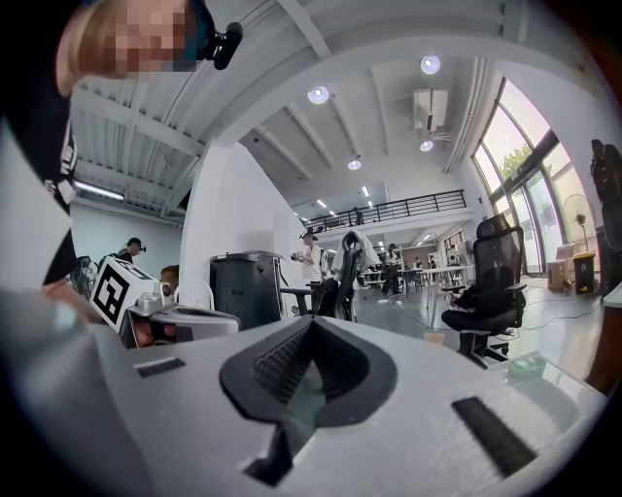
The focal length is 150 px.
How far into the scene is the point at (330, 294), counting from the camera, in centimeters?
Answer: Approx. 108.8 centimeters.
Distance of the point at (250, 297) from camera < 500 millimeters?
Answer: No.
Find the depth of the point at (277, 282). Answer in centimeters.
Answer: Approx. 135.0 centimeters.
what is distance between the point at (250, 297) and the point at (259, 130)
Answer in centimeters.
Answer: Approx. 566.0 centimeters.
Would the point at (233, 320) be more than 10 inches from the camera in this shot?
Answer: No.
